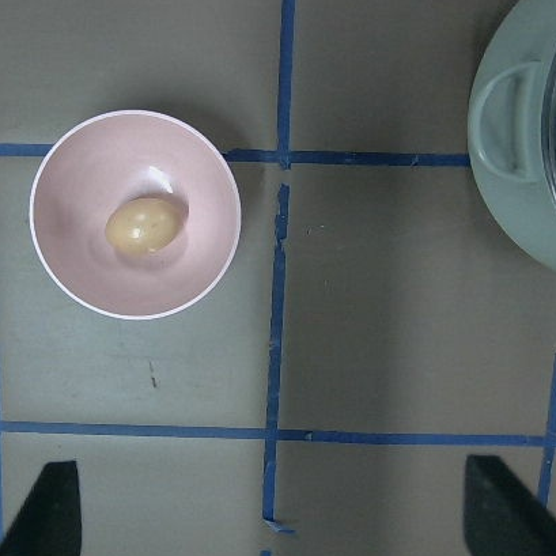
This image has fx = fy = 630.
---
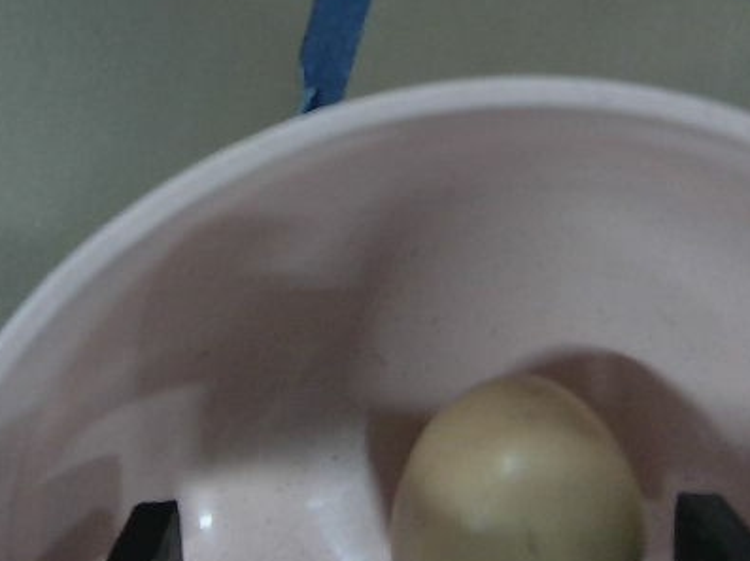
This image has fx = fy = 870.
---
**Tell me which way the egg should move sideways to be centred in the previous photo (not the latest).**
Right.

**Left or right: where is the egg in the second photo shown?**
Right.

